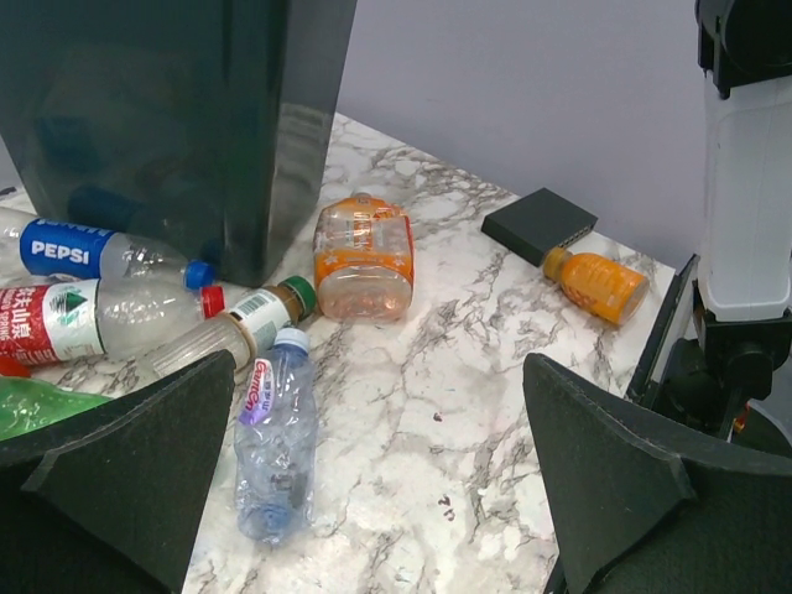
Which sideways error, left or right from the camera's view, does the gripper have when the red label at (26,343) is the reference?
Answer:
right
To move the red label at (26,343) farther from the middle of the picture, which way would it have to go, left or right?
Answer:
left
